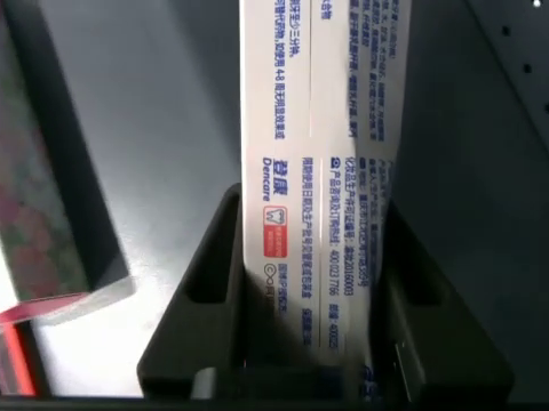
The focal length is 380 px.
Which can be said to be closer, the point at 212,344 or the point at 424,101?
the point at 212,344

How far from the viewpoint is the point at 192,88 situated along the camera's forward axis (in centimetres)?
20.4

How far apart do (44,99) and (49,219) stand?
74 mm

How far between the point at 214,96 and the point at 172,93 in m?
0.023

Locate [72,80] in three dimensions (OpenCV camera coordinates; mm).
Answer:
(-111, -69, 203)

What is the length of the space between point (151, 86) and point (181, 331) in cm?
16.6

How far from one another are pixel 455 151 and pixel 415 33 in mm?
72

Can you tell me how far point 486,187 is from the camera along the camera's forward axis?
206mm

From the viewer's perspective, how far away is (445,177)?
0.677 ft

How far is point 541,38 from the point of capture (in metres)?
0.186

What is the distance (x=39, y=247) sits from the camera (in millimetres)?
156

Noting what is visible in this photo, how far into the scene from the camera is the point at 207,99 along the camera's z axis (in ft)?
0.667

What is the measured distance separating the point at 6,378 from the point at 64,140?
123mm

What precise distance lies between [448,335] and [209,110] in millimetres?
165

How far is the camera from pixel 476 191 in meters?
0.206

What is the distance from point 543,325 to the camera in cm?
19.9

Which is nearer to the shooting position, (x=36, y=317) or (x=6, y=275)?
(x=6, y=275)

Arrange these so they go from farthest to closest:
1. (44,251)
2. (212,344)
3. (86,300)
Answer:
(86,300) → (44,251) → (212,344)

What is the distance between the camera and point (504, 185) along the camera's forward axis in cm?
20.6

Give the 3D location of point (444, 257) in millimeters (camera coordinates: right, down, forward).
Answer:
(92, 28, 201)

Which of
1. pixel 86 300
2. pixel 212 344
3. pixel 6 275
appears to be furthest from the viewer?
pixel 86 300

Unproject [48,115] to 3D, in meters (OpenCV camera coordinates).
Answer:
(-0.122, -0.049, 0.201)

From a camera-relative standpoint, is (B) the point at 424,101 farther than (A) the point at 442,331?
Yes
